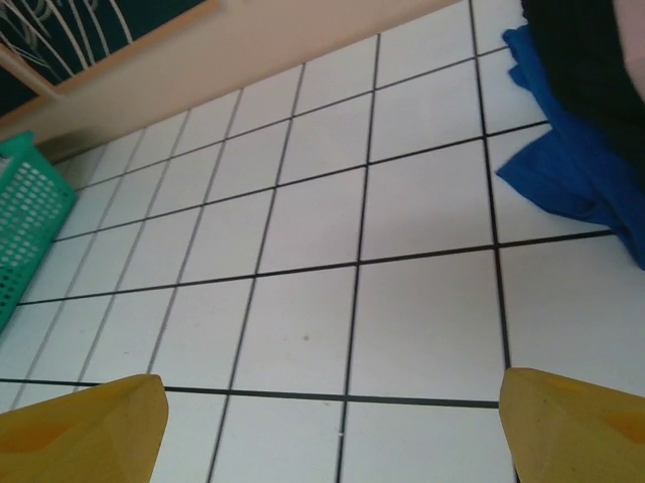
- point <296, 325> range from camera: 30.7 cm.
- which farther point <376, 100> or point <490, 257>: Point <376, 100>.
- point <204, 416> to point <490, 257> straight line: 24.1 cm.
- sensor-to-point <204, 416> distance: 30.6 cm.
